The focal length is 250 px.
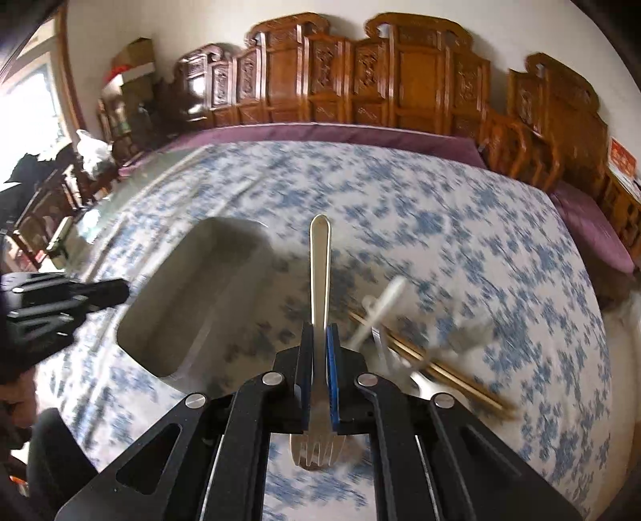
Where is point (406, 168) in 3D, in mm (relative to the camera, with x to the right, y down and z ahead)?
(185, -218, 473)

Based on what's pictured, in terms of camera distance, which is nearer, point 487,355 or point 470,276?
point 487,355

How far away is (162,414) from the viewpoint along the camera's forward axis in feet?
0.618

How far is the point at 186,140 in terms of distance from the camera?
48.83 inches

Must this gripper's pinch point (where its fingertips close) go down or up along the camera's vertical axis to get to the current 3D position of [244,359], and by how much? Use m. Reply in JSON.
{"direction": "down", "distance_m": 0.054}

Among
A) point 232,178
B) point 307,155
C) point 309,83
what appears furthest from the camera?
point 309,83

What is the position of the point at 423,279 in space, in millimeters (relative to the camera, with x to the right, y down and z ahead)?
(127, 11, 281)

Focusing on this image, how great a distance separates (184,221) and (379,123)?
104.0 centimetres

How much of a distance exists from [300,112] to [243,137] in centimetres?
33.9

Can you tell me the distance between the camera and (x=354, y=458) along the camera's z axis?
16.4 cm

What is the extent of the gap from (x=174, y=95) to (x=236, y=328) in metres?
2.014

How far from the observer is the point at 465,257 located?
299 millimetres

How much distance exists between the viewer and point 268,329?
0.839ft

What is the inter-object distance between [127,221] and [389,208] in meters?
0.575

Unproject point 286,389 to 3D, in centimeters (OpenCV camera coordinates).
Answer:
(-1.1, 4.1, 7.8)

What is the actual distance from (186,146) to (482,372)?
1.570m

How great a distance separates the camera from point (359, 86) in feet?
3.111

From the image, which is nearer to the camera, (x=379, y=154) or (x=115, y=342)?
(x=115, y=342)

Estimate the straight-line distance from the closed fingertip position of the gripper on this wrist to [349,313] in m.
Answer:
0.133

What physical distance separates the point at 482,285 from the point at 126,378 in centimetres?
46.4

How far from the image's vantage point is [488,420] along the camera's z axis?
6.41 inches

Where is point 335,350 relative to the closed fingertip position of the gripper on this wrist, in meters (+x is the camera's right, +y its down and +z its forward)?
(0.006, -0.004, -0.031)

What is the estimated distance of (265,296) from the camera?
0.934 ft

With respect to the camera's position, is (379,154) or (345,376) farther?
(379,154)

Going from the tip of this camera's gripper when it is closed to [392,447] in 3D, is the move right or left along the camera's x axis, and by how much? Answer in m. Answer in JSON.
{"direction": "right", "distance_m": 0.018}

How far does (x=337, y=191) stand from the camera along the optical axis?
1.378 ft

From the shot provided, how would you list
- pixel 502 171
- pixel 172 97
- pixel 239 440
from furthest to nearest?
pixel 172 97
pixel 502 171
pixel 239 440
